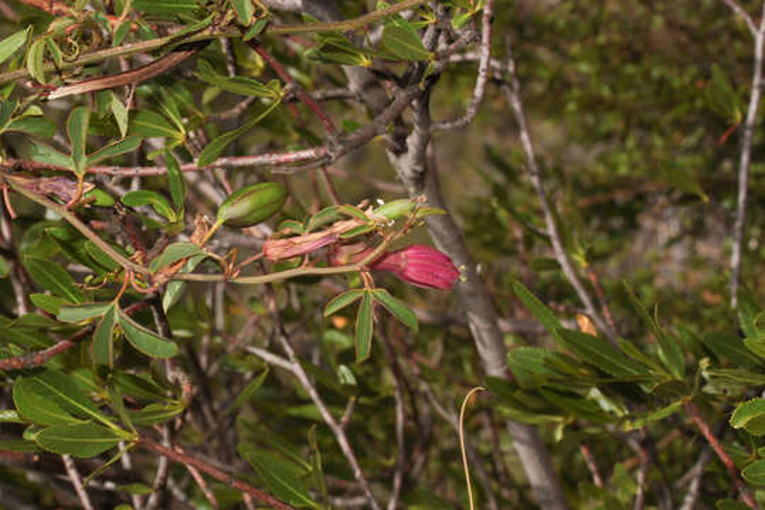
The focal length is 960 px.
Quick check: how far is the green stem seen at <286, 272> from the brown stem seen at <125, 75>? roughly 7.2cm
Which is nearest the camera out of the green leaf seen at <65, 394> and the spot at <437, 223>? the green leaf seen at <65, 394>
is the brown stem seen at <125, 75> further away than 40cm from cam no
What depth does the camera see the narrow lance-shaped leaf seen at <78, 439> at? roughly 27.7cm
